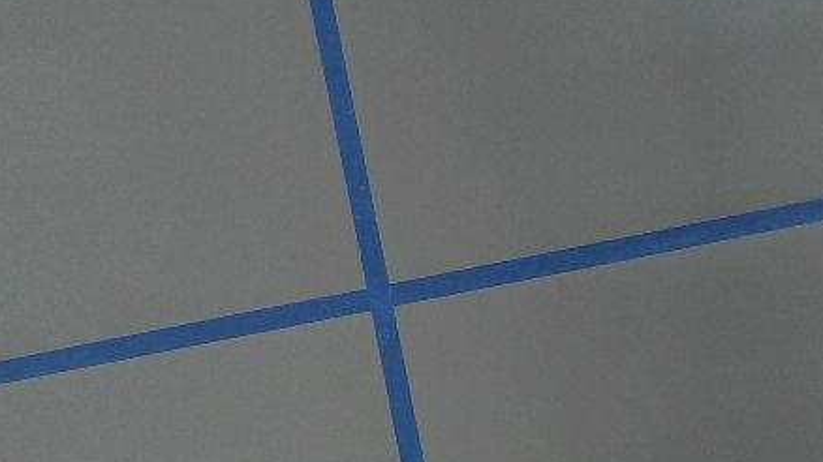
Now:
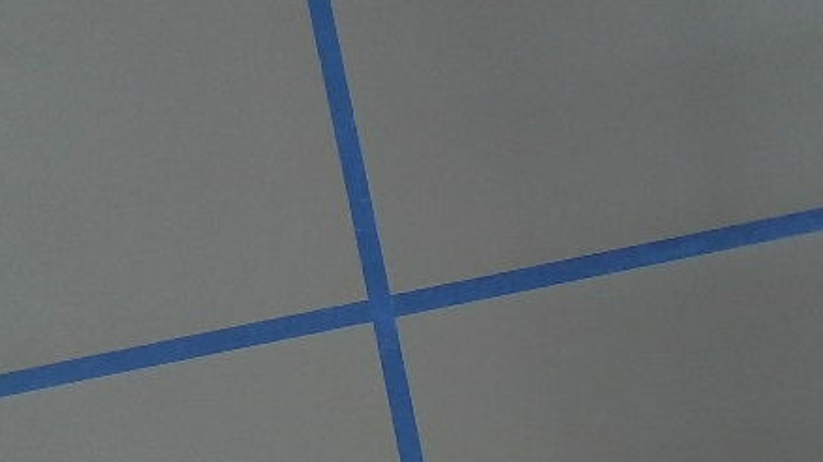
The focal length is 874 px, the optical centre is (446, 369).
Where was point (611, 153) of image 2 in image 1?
[613, 141]
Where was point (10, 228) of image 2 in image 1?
[4, 214]
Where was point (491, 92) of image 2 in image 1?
[492, 80]
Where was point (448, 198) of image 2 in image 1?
[448, 186]
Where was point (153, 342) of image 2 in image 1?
[148, 331]
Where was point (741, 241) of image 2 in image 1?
[743, 231]
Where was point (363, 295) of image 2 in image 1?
[362, 284]
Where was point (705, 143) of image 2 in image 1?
[707, 132]
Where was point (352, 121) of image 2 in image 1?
[351, 108]
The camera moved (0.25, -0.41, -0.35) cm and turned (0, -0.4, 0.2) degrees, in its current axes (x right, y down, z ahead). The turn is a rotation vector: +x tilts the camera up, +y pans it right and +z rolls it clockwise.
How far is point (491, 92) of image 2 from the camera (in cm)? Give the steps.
Same point in image 1: (492, 80)
Lens distortion: small
Without the rotation = (492, 80) rotated by (0, 0.4, -0.2) degrees = (497, 80)
Parallax in y = 80 − 92 = -12 px
Pixels from centre = 80 − 369 = -289 px
Depth = (focal length × move down − pixels from centre × move ahead) ÷ parallax = (874 × (-0.41) − (-289) × (-0.35)) ÷ (-12) = (-358.34 − 101.15) ÷ (-12) = -459.49 ÷ (-12) = 38.3 cm
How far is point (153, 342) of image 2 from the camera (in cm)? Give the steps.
Same point in image 1: (148, 331)
Lens distortion: small
Without the rotation = (148, 331) rotated by (0, 0.4, -0.2) degrees = (155, 332)
Parallax in y = 332 − 342 = -10 px
Pixels from centre = 332 − 369 = -37 px
Depth = (focal length × move down − pixels from centre × move ahead) ÷ parallax = (874 × (-0.41) − (-37) × (-0.35)) ÷ (-10) = (-358.34 − 12.95) ÷ (-10) = -371.29 ÷ (-10) = 37.1 cm
